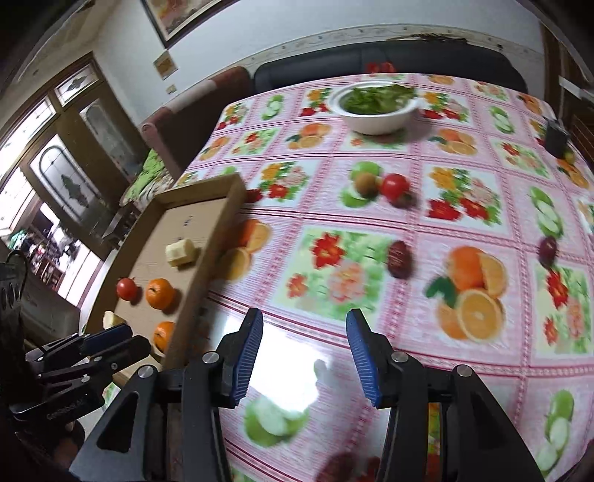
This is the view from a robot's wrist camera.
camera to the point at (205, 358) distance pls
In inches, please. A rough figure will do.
3 in
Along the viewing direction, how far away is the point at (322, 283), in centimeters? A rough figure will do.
20 cm
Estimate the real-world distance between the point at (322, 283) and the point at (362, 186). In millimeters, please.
116 mm
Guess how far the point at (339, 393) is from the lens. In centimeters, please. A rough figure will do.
14 cm
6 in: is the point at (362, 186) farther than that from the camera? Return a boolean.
True
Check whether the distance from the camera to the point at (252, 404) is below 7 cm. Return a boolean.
False
